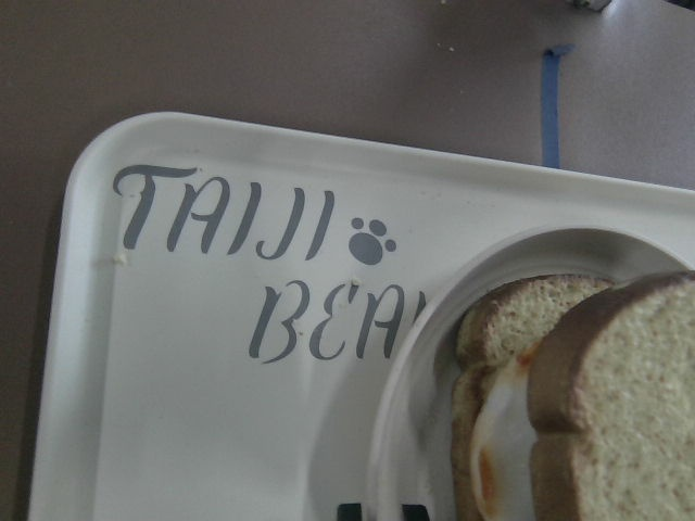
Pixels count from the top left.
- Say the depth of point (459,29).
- 24.2 cm
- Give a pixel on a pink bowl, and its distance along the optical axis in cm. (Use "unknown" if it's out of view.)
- unknown
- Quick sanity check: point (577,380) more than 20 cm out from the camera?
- no
